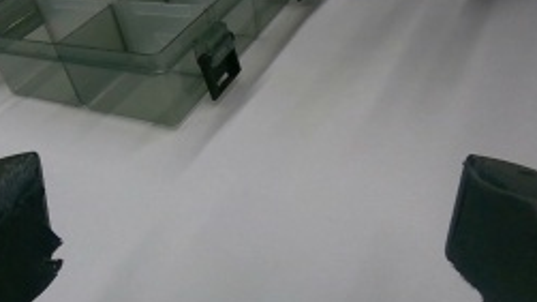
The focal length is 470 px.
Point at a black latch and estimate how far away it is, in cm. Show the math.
Location: (217, 52)
Edges: (211, 28), (224, 91)
Apparent span = √((224 − 211)² + (91 − 28)²) = 64 px
Actual span ≈ 3.3 cm
Distance from the camera = focal length × actual span / apparent span = 470 × 3.3 / 64 = 24.2 cm
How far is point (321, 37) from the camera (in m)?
0.278
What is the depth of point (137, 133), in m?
0.240
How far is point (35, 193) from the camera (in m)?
0.089
